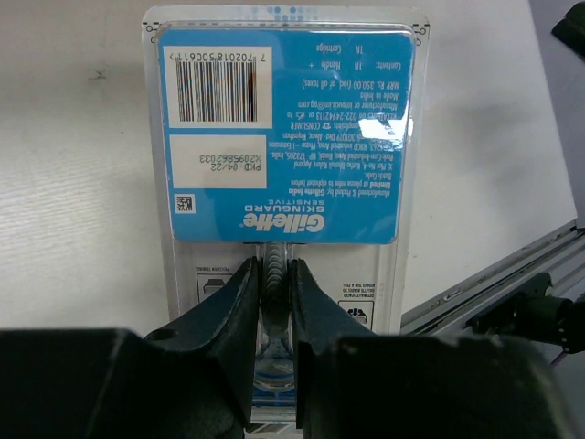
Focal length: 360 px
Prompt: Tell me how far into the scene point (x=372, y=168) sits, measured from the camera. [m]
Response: around 0.127 metres

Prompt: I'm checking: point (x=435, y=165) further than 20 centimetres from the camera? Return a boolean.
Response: true

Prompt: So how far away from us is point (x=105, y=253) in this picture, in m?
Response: around 0.266 metres

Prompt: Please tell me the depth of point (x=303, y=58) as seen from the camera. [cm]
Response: around 11.9 centimetres

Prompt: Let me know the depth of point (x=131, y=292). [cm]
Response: around 27.2 centimetres

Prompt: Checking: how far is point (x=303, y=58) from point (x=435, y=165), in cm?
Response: around 38.4 centimetres

